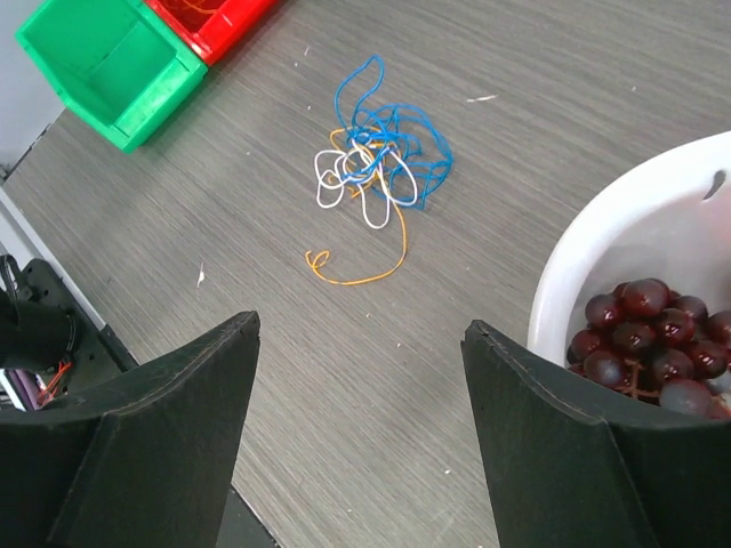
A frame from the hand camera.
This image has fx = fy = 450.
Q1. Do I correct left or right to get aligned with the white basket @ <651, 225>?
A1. right

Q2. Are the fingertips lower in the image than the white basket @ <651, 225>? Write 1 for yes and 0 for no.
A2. 1

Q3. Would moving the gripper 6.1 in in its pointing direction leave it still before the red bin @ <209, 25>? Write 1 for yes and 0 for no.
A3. 1

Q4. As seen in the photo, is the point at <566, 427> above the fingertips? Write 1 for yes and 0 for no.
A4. 0

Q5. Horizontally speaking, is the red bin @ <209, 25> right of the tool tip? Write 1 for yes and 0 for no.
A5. 0

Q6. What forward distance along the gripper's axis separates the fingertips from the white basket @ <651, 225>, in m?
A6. around 0.057 m

